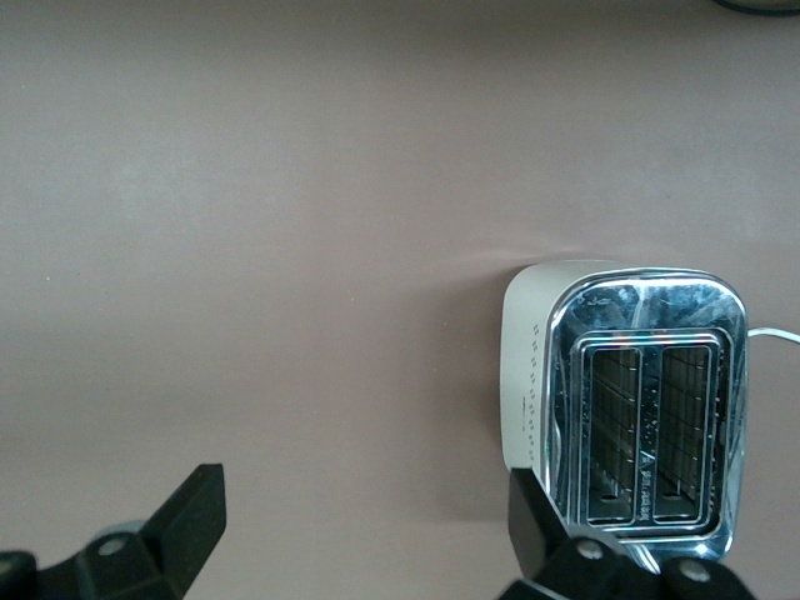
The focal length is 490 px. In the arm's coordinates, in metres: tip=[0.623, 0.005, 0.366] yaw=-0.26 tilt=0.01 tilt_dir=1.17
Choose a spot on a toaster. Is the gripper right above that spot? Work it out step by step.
Toaster: at (623, 359)
Where the gripper would land: (389, 322)
Error right in the picture ≈ 0.182 m
Error up in the picture ≈ -0.006 m
Picture right, in the arm's axes = (cos(yaw), sin(yaw)) = (cos(-0.26), sin(-0.26)) = (0.966, -0.257)
Picture up, in the arm's axes = (-sin(yaw), cos(yaw)) = (0.257, 0.966)
Move = error right * picture right + error up * picture up = 0.182 * (0.966, -0.257) + (-0.006) * (0.257, 0.966) = (0.174, -0.053) m
Goal = tip + move = (0.623, 0.005) + (0.174, -0.053) = (0.797, -0.048) m
Distance to move = sqrt(0.174^2 + (-0.053)^2) = 0.182 m
Lined up (within 0.02 m)? 0.182 >= 0.02, so no
